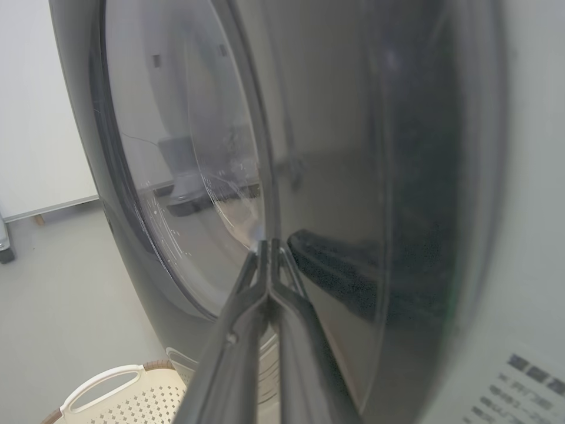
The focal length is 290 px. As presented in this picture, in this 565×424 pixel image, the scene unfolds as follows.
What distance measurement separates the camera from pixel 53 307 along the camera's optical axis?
0.684m

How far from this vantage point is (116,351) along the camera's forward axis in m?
0.581

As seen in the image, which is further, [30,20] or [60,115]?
[60,115]

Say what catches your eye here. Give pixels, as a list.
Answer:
- washing machine door (338, 176)

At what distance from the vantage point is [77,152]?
0.971 meters

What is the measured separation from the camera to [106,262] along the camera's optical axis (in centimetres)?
84.7

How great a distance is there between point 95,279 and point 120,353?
11.54 inches

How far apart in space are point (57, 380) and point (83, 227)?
0.607 meters

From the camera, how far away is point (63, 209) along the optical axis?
109.6 centimetres

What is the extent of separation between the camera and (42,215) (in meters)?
1.041

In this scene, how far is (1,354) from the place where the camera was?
0.559 metres

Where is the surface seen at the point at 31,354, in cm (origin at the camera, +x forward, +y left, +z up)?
(57.0, 52.2, -29.7)

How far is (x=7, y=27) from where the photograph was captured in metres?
0.735

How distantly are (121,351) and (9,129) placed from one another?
0.782 meters

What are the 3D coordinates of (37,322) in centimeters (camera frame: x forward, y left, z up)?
(64.0, 56.9, -25.7)

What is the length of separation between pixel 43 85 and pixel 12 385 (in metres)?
0.821
